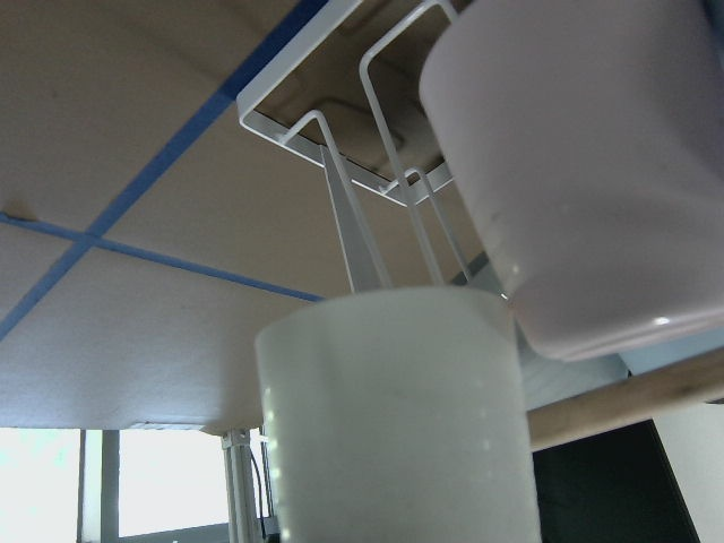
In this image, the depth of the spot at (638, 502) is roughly 0.52m.
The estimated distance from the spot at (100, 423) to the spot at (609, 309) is 0.67m.
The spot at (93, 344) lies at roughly 0.44m from the camera.
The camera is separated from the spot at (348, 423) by 0.10m.
